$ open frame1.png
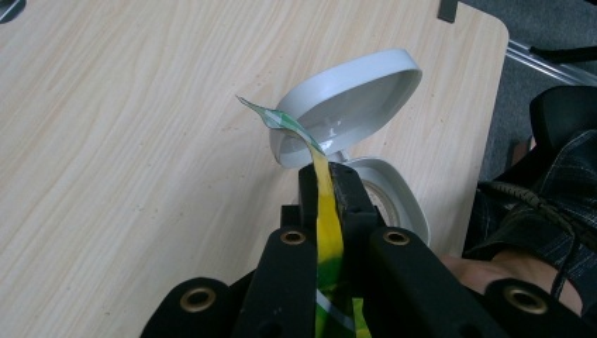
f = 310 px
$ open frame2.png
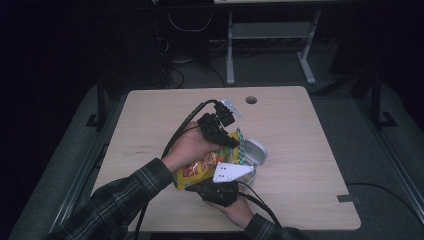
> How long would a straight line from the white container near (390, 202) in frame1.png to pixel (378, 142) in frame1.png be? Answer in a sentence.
The direct distance between the white container near (390, 202) in frame1.png and pixel (378, 142) in frame1.png works out to 11.8 cm.
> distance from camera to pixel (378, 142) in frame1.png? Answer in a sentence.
Pixel (378, 142) in frame1.png lies at roughly 31.2 cm from the camera.
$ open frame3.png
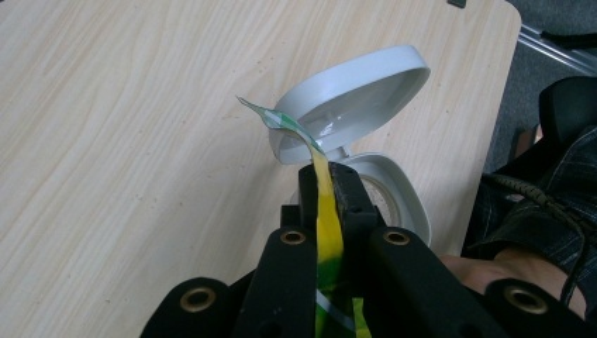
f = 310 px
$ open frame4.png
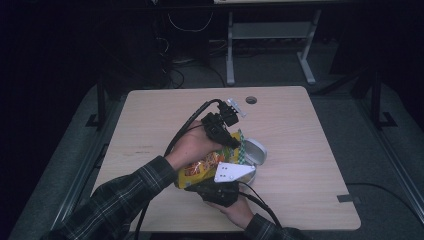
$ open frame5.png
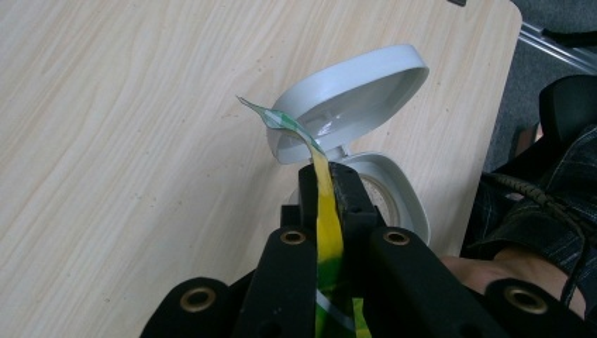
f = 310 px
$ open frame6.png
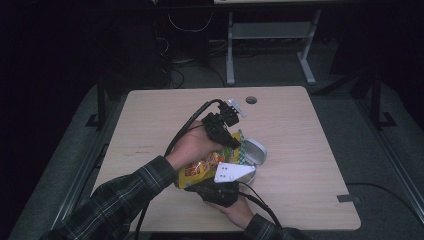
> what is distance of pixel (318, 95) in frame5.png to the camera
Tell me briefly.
Pixel (318, 95) in frame5.png sits 11.0 cm from the camera.
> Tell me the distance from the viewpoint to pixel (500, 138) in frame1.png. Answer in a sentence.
Looking through the camera, pixel (500, 138) in frame1.png is about 109.9 cm away.
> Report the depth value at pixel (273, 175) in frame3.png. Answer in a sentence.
The camera is separated from pixel (273, 175) in frame3.png by 28.2 cm.
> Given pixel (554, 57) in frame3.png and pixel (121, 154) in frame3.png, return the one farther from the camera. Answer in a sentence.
As for pixel (554, 57) in frame3.png and pixel (121, 154) in frame3.png, the farther away is pixel (554, 57) in frame3.png.
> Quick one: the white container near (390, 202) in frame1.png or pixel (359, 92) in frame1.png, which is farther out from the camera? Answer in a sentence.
Depth comparison of pixel (359, 92) in frame1.png and the white container near (390, 202) in frame1.png: the farther is the white container near (390, 202) in frame1.png.
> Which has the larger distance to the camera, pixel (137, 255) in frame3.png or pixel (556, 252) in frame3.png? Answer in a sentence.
Comparing pixel (137, 255) in frame3.png with pixel (556, 252) in frame3.png, the object at greater depth is pixel (137, 255) in frame3.png.
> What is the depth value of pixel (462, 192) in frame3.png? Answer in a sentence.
The camera is separated from pixel (462, 192) in frame3.png by 30.3 cm.
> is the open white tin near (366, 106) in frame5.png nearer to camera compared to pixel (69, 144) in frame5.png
yes
